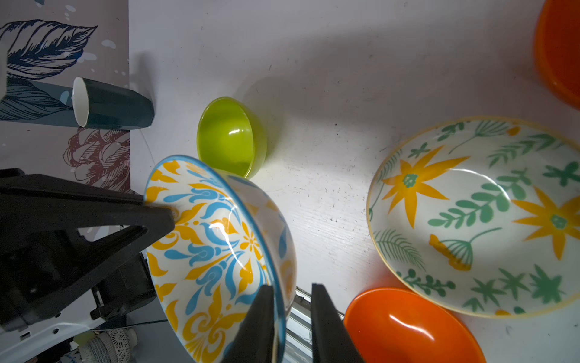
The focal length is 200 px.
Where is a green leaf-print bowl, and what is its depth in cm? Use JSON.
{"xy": [474, 198], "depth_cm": 16.3}
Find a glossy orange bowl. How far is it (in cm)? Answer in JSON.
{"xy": [399, 328], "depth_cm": 21.9}
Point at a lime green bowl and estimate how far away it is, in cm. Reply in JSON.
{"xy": [230, 130], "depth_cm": 31.0}
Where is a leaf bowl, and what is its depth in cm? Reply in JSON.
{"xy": [226, 251], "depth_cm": 16.2}
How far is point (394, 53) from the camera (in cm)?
21.1
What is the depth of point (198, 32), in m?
0.355
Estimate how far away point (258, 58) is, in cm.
29.7
